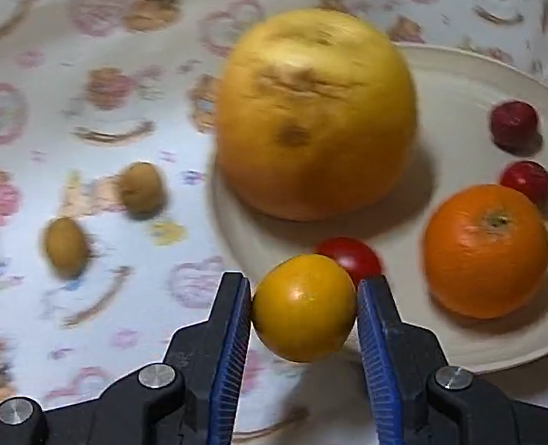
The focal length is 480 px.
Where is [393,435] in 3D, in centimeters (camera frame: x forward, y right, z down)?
(7.4, 2.0, 3.7)

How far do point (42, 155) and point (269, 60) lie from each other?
5.43 inches

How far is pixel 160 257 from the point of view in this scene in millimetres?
208

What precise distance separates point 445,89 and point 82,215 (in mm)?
209

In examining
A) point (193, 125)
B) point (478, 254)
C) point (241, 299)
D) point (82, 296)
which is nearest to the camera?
point (241, 299)

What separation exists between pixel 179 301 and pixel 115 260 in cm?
3.9

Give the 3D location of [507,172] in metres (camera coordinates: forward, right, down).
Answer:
(0.194, 0.105, -0.021)

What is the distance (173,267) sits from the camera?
204mm

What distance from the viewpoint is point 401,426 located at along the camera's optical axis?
0.073 meters

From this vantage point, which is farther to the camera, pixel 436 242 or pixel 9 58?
pixel 9 58

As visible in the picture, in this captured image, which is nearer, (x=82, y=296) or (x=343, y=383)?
(x=343, y=383)

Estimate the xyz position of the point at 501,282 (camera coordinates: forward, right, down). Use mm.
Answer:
(144, 75, 21)

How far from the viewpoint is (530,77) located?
0.227 m

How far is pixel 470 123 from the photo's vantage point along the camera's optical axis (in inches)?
9.32

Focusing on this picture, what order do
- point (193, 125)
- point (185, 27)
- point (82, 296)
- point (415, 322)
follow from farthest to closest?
1. point (193, 125)
2. point (185, 27)
3. point (82, 296)
4. point (415, 322)

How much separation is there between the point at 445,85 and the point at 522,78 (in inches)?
1.81

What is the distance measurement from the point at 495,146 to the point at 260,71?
0.138m

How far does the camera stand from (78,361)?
0.580 ft

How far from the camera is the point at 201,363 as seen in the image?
0.283 feet

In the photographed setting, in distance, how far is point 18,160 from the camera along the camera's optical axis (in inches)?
8.67

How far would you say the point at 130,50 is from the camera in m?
0.213

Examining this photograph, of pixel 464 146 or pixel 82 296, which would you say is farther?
pixel 464 146

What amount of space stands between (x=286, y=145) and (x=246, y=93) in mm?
24
